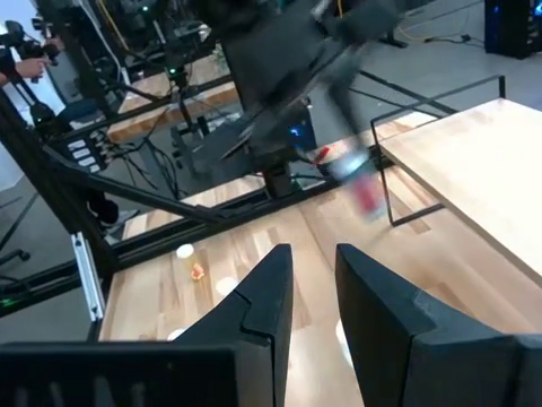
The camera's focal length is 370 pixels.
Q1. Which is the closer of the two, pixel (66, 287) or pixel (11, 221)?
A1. Pixel (66, 287).

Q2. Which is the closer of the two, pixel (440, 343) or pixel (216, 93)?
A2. Pixel (440, 343).

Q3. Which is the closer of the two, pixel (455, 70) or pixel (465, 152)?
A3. Pixel (465, 152).

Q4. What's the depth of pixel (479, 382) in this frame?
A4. 0.04 m.

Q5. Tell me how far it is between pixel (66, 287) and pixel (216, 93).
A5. 1.15 m.

